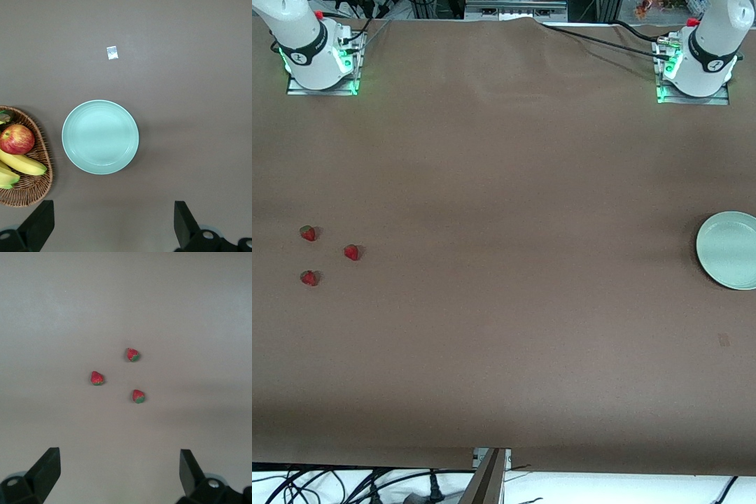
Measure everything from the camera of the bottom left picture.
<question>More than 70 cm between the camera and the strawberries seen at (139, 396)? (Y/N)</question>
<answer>N</answer>
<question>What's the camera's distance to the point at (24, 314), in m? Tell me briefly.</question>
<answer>In camera coordinates, the point at (24, 314) has a depth of 0.533 m.</answer>
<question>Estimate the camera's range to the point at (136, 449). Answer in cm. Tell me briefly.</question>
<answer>The point at (136, 449) has a depth from the camera of 59.5 cm.</answer>
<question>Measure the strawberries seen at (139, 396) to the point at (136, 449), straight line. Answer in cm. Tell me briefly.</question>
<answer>The 3D distance between the strawberries seen at (139, 396) and the point at (136, 449) comes to 16.8 cm.</answer>
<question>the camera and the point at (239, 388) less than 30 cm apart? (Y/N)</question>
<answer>N</answer>
